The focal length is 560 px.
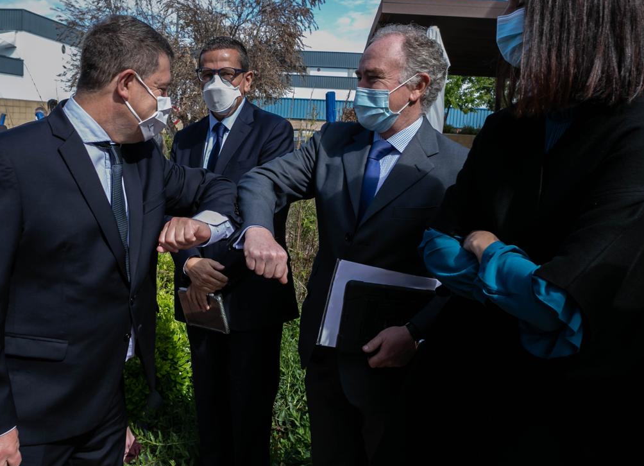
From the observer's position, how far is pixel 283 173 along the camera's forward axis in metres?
2.36

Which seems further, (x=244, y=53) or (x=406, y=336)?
(x=244, y=53)

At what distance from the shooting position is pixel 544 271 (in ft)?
3.92

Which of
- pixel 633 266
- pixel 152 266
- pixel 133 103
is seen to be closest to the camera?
pixel 633 266

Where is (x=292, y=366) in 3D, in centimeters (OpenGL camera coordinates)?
(-21, -97, -406)

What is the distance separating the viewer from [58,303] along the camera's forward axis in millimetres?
1781

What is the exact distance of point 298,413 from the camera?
12.1 feet

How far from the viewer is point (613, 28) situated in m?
1.27

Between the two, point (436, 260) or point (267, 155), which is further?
point (267, 155)

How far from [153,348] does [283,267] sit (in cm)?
71

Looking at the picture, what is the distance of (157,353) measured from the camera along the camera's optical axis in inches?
152

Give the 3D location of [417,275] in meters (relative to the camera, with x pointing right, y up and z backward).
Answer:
(0.36, -0.16, -2.15)

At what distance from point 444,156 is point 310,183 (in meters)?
0.59

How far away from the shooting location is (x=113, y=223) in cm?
187

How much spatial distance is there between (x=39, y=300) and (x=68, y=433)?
0.49 meters

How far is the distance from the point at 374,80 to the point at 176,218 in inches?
38.3

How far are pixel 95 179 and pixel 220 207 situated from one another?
607 millimetres

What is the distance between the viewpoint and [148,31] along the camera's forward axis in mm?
2000

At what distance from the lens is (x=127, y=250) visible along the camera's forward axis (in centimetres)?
197

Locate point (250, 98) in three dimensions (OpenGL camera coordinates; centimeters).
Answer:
(-174, 326, -1337)

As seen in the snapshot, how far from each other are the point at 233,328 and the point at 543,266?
191 cm

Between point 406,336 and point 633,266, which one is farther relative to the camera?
point 406,336

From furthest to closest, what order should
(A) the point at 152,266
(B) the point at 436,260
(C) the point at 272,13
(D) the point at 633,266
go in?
(C) the point at 272,13 > (A) the point at 152,266 > (B) the point at 436,260 > (D) the point at 633,266
